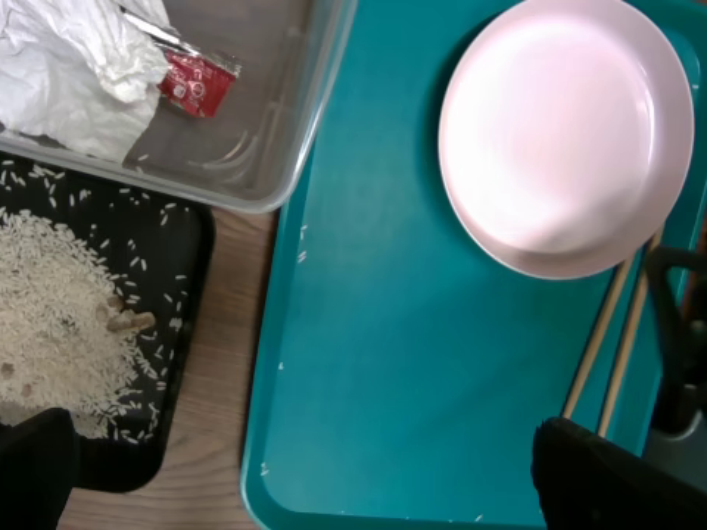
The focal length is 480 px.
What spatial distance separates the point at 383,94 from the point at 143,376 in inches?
9.63

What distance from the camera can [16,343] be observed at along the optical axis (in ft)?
0.928

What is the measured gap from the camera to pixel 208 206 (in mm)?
302

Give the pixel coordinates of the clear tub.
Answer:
[276,175]

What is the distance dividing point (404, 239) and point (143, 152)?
17.9 cm

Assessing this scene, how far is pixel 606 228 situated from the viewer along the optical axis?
0.367 m

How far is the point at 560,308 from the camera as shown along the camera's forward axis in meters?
0.370

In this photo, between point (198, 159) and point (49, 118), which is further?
point (198, 159)

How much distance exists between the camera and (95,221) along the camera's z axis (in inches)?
11.24

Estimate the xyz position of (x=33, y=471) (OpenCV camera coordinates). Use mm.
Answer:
(-54, 35, 75)

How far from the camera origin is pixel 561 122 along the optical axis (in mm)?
349

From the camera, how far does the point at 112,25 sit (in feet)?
0.739

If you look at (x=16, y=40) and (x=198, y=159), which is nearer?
(x=16, y=40)

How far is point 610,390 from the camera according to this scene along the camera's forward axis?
0.388m

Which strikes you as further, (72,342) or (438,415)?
(438,415)

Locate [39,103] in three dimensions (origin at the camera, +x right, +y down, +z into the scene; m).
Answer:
(-0.164, -0.084, 0.234)

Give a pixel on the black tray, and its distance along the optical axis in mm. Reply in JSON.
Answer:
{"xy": [174, 367], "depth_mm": 308}

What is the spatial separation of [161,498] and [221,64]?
11.30 inches

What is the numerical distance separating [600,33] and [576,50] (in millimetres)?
17

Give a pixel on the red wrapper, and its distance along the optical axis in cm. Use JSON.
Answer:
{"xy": [196, 81], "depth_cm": 25.4}
